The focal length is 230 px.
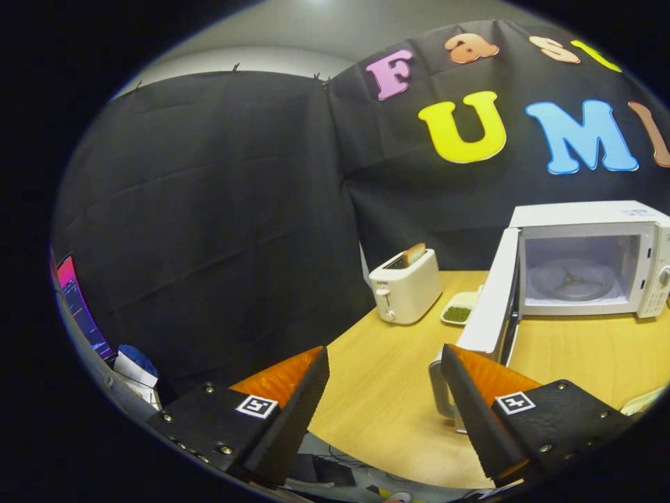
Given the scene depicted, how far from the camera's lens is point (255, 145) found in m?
0.77

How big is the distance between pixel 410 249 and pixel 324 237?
0.43m

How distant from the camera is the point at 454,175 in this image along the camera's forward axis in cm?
70.5

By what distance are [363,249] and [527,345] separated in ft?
2.95

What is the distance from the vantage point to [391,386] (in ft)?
1.20

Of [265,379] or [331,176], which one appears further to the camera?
[331,176]

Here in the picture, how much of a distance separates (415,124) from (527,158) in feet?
1.51

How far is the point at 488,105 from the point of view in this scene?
0.50m

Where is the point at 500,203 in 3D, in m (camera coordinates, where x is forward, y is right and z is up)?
(0.610, 0.548, 0.198)

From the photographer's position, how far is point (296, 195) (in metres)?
0.88

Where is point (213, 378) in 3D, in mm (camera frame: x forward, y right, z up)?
(637, -497, -517)

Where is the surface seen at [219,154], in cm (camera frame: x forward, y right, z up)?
(68.5, -44.4, 39.9)

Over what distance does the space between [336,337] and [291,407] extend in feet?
3.15

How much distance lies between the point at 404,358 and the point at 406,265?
275mm

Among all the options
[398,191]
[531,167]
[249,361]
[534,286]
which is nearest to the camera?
[534,286]

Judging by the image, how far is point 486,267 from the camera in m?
0.72

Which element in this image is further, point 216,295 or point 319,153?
point 319,153

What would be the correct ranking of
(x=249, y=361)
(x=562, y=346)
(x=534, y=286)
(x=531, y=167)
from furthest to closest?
(x=249, y=361), (x=531, y=167), (x=534, y=286), (x=562, y=346)

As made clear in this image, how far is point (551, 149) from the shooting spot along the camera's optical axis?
0.39 meters

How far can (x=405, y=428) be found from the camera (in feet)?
0.82

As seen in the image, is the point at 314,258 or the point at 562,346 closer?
the point at 562,346

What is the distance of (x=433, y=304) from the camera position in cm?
61.3

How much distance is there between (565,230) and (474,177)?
0.49 m
